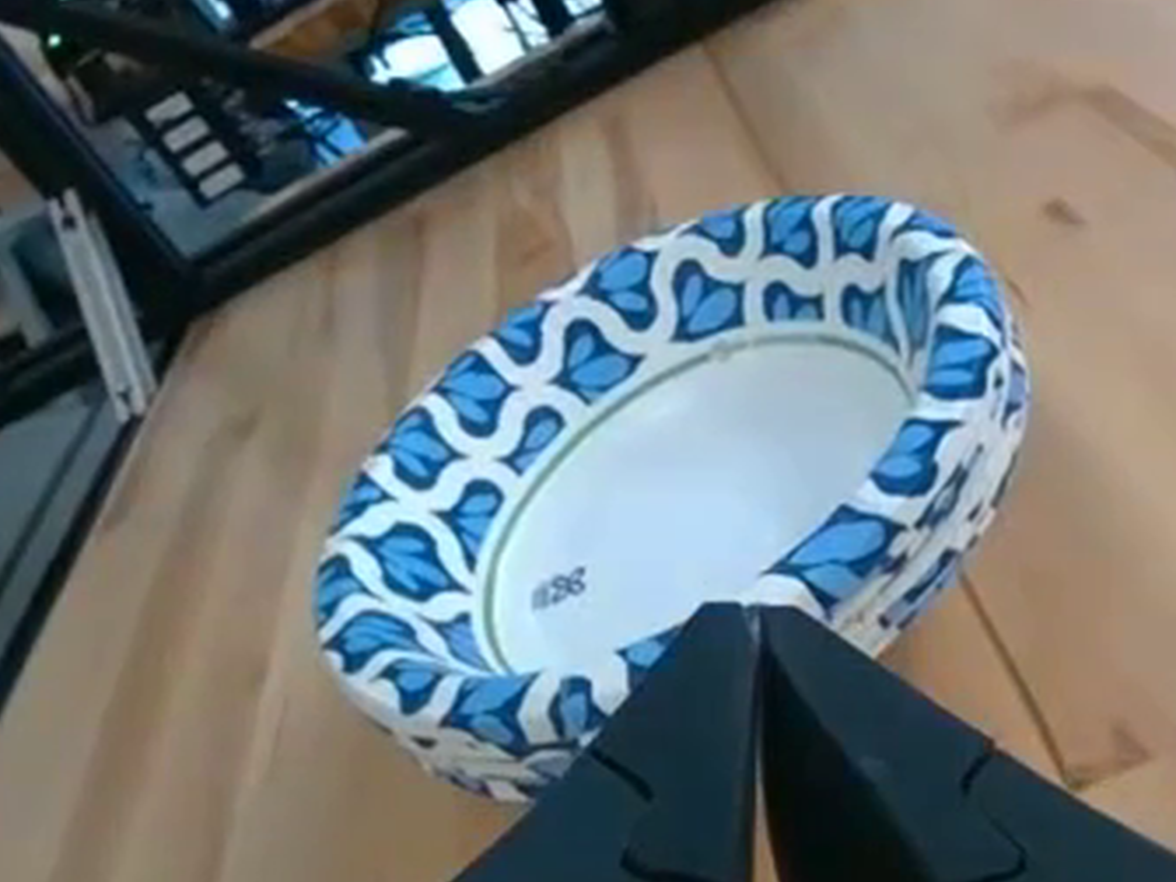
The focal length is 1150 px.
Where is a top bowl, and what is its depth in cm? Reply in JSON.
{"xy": [726, 428], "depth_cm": 33.3}
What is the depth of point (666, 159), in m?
0.576
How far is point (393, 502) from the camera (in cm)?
31.7
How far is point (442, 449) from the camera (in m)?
0.334
